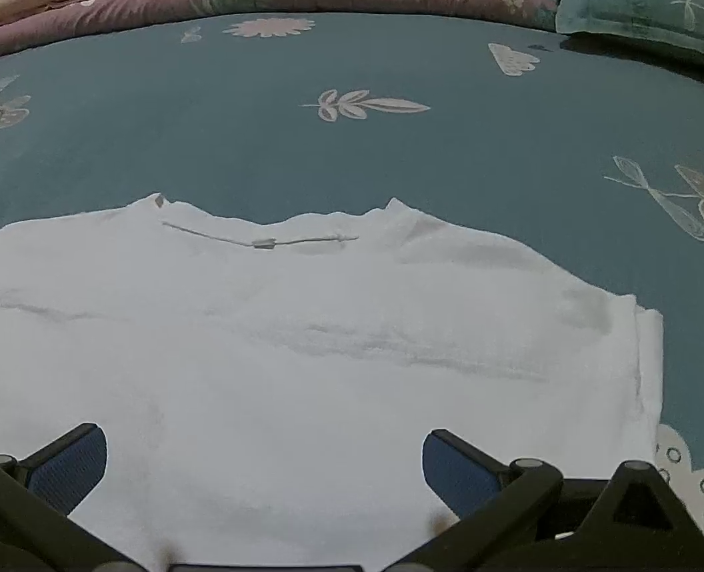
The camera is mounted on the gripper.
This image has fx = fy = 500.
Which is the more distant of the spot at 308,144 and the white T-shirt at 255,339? spot at 308,144
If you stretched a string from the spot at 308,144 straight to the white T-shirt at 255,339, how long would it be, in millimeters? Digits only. 227
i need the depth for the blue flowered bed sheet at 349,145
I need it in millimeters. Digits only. 421
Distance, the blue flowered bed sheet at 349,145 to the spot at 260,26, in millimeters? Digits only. 495
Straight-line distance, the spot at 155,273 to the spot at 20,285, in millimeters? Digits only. 105
